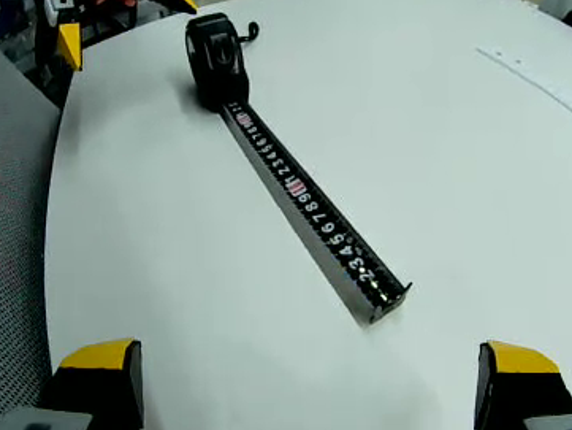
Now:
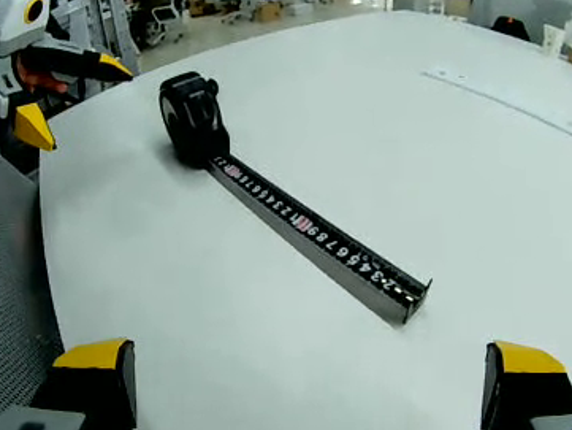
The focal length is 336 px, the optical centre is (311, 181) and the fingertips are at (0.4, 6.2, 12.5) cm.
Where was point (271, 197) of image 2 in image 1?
[273, 153]
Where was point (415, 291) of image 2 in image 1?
[392, 291]
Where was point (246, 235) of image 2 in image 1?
[243, 190]
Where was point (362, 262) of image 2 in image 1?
[344, 244]
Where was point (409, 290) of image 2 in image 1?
[385, 288]
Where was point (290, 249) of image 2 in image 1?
[279, 214]
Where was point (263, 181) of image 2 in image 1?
[270, 135]
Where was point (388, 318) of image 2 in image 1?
[358, 313]
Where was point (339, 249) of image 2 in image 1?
[325, 224]
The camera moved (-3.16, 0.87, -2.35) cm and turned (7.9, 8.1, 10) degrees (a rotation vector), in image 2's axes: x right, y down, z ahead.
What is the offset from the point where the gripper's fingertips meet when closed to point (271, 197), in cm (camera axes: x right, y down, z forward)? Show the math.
In image 1: (273, 153)
Lens distortion: small
Without the rotation = (273, 153) rotated by (-7.9, -8.1, -10) degrees = (224, 211)
Disparity in x = 224 - 271 = -47 px
Pixels from centre = 224 - 311 = -87 px
Depth = (focal length * move right - pixels from centre * move ahead) / disparity = (336 * (-3.16) - (-87) * (-2.35)) / (-47) = (-1061.76 - 204.45) / (-47) = -1266.21 / (-47) = 26.9 cm
Right of the camera = (x - centre x) * depth / focal length = (271 - 311) * 26.9 / 336 = -3.2 cm
Down from the camera = (y - centre y) * depth / focal length = (197 - 181) * 26.9 / 336 = 1.3 cm
Offset = (right, down, depth) - fingertips = (-3.2, 1.3, 26.9) - (0.4, 6.2, 12.5) = (-3.6, -4.9, 14.4) cm
Between the fingers? no
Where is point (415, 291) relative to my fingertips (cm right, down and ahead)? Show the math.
In image 1: (392, 291)
Lens distortion: small
Without the rotation = (392, 291) rotated by (-7.9, -8.1, -10) degrees = (368, 328)
Disparity in x = 368 - 415 = -47 px
Pixels from centre = 368 - 311 = 57 px
Depth = (focal length * move right - pixels from centre * move ahead) / disparity = (336 * (-3.16) - 57 * (-2.35)) / (-47) = (-1061.76 - (-133.95)) / (-47) = -927.81 / (-47) = 19.7 cm
Right of the camera ~ 6.6 cm
Down from the camera ~ 6.9 cm
Offset = (right, down, depth) - fingertips = (6.6, 6.9, 19.7) - (0.4, 6.2, 12.5) = (6.2, 0.7, 7.2) cm
Between the fingers? no
